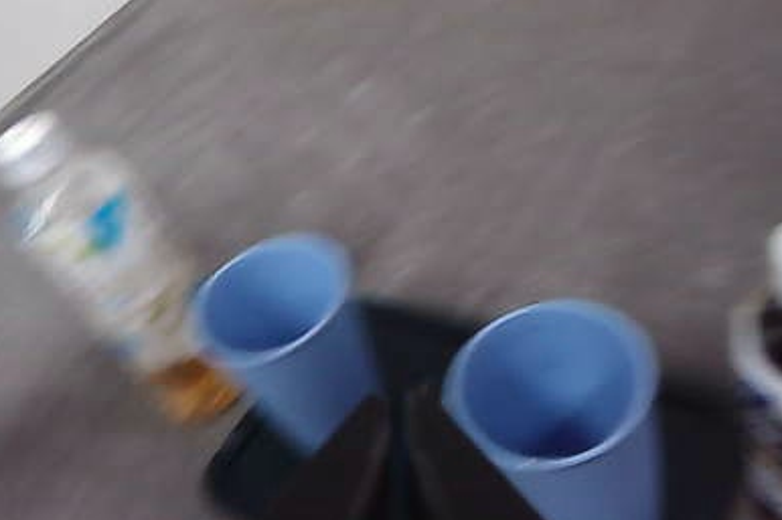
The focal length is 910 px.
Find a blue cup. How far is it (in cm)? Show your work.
Pixel: (550, 389)
Edges: (497, 320), (661, 500)
Apparent span = sqrt((661 - 497)^2 + (500 - 320)^2) = 244 px
Real span ≈ 10.1 cm
Depth = focal length * real span / apparent span = 910 * 10.1 / 244 = 37.7 cm
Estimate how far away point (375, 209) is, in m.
0.63
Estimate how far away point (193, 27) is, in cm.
92.9
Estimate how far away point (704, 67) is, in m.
0.63
